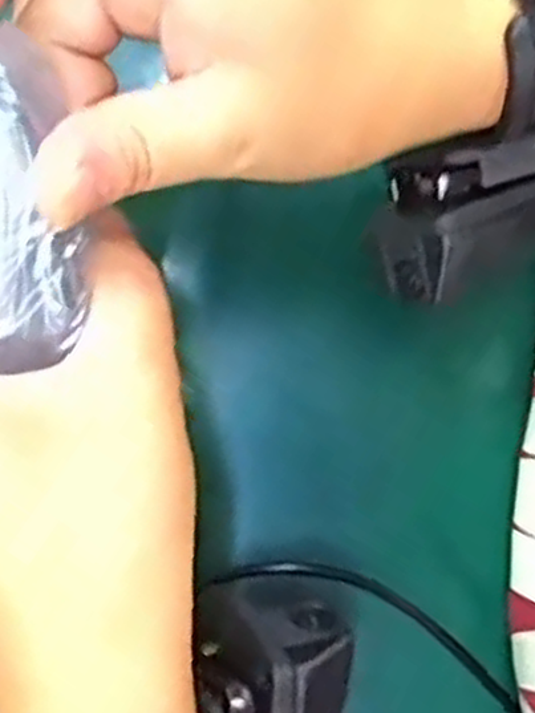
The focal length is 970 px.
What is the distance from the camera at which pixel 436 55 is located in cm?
22.1

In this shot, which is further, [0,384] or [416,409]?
[416,409]

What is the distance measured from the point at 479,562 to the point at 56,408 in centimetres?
17.0

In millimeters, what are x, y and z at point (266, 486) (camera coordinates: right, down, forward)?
(-1, 42, 324)

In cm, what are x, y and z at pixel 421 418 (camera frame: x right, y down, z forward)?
(5.0, 2.0, 32.7)

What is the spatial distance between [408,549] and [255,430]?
6.1cm

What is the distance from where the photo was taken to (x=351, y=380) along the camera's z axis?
32.9 cm

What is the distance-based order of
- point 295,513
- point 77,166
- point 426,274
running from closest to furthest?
point 77,166 < point 426,274 < point 295,513

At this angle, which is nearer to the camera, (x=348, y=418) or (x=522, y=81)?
(x=522, y=81)

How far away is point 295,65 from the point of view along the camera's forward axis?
0.675ft

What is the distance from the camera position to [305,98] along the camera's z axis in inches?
8.31

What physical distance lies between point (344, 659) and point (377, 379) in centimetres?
10.2

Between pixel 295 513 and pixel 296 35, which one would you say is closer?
pixel 296 35

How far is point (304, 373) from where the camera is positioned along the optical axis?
32.9 cm

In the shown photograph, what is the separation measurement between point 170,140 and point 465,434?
0.167 metres

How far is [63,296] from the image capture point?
0.210 m

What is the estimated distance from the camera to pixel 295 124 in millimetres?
213

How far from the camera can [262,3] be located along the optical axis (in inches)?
7.81

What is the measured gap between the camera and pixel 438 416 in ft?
1.072

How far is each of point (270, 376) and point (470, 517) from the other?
78 mm

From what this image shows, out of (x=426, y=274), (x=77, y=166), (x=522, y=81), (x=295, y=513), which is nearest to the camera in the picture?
(x=77, y=166)

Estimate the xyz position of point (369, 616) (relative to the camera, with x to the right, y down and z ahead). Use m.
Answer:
(0.031, 0.079, 0.307)

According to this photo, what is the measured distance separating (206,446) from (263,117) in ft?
0.473
